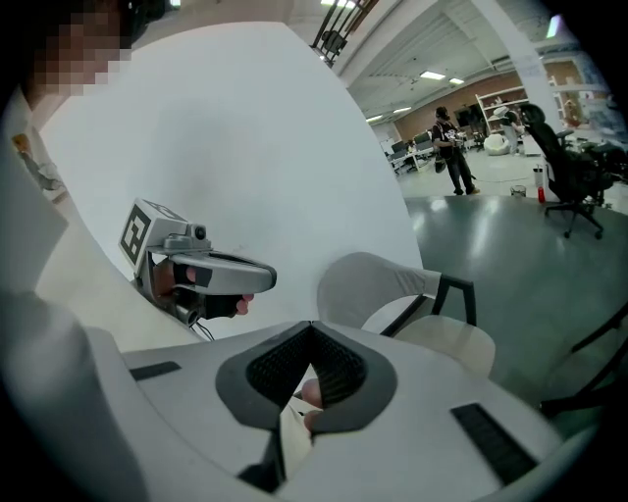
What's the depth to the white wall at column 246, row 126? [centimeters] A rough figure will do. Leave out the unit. 43
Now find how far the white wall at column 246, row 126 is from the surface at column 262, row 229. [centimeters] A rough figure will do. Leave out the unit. 40
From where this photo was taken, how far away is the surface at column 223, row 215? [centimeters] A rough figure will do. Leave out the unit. 47
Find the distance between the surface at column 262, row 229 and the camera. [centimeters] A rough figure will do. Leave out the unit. 53
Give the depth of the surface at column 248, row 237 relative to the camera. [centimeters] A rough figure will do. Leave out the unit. 52
